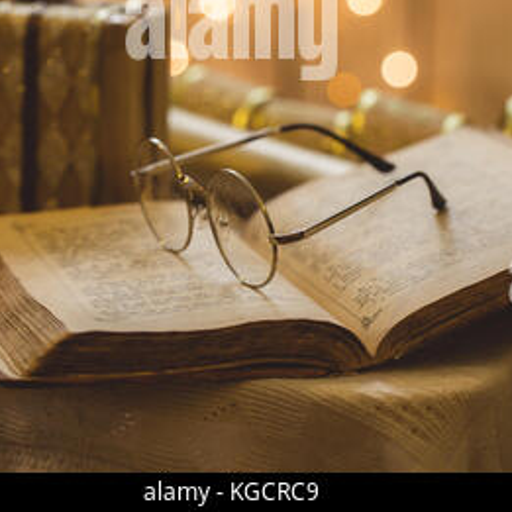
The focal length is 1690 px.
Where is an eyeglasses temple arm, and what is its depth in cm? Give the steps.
Position in the image: (359, 206)
Edge pixels: (273, 238), (434, 183)
Apparent size = √((434 − 273)² + (238 − 183)²) = 170 px
Actual size ≈ 7.0 cm
Distance from the camera = focal length × actual size / apparent size = 1690 × 7.0 / 170 = 69.6 cm
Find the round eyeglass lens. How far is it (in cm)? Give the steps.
Position in the image: (242, 228)
Edge pixels: (222, 169), (261, 285)
Apparent size = √((261 − 222)² + (285 − 169)²) = 122 px
Actual size ≈ 4.9 cm
Distance from the camera = focal length × actual size / apparent size = 1690 × 4.9 / 122 = 67.9 cm
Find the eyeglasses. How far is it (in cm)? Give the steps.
Position in the image: (238, 203)
Edge pixels: (140, 203), (446, 203)
Apparent size = 446 − 140 = 306 px
Actual size ≈ 12.8 cm
Distance from the camera = focal length × actual size / apparent size = 1690 × 12.8 / 306 = 70.7 cm
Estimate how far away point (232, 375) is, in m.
0.621
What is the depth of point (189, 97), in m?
0.996
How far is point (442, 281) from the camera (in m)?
0.636
